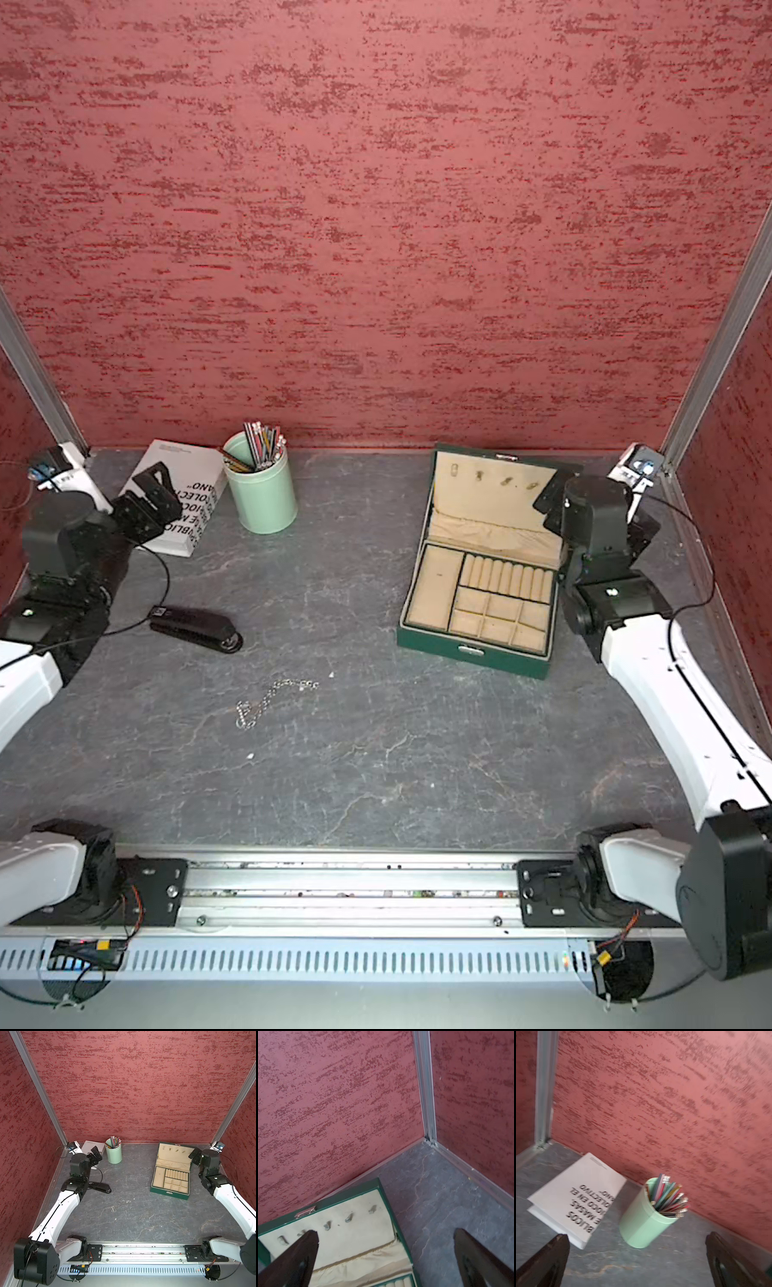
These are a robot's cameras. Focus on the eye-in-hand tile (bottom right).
- distance, fingertips to the mint-green pencil cup at (644, 1225): 25.1 cm
- left/right shift for the white book at (577, 1199): 14.8 cm left
- approach-axis distance from fingertips to the white book at (577, 1199): 21.5 cm
